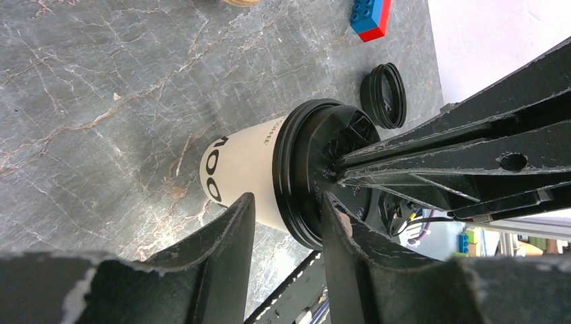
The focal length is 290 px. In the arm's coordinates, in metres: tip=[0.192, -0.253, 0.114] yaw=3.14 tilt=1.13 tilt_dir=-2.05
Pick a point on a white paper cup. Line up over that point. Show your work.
White paper cup: pixel (246, 168)
Going straight down, the gripper lands at: (286, 199)
Error right in the picture: about -0.004 m
Error up in the picture: about 0.017 m
Picture right, in the arm's axes = (cos(yaw), sin(yaw)) = (cos(3.14), sin(3.14)) = (-1.000, 0.002)
Picture up, in the arm's axes = (-sin(yaw), cos(yaw)) = (-0.002, -1.000)
Move = error right * picture right + error up * picture up = -0.004 * (-1.000, 0.002) + 0.017 * (-0.002, -1.000) = (0.004, -0.017) m
New position = tip + move = (0.192, -0.253) + (0.004, -0.017) = (0.196, -0.270) m
Distance to move = sqrt(0.004^2 + (-0.017)^2) = 0.017 m
Lined up already (within 0.02 m)? 0.017 < 0.02, so yes
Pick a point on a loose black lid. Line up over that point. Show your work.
Loose black lid: pixel (385, 95)
Going straight down, the gripper lands at: (286, 199)
Error right in the picture: about 0.288 m
Error up in the picture: about 0.131 m
Picture right, in the arm's axes = (cos(yaw), sin(yaw)) = (cos(3.14), sin(3.14)) = (-1.000, 0.002)
Picture up, in the arm's axes = (-sin(yaw), cos(yaw)) = (-0.002, -1.000)
Move = error right * picture right + error up * picture up = 0.288 * (-1.000, 0.002) + 0.131 * (-0.002, -1.000) = (-0.288, -0.130) m
New position = tip + move = (0.192, -0.253) + (-0.288, -0.130) = (-0.096, -0.383) m
Distance to move = sqrt((-0.288)^2 + (-0.130)^2) = 0.316 m
Lined up already (within 0.02 m)? 0.316 >= 0.02, so no
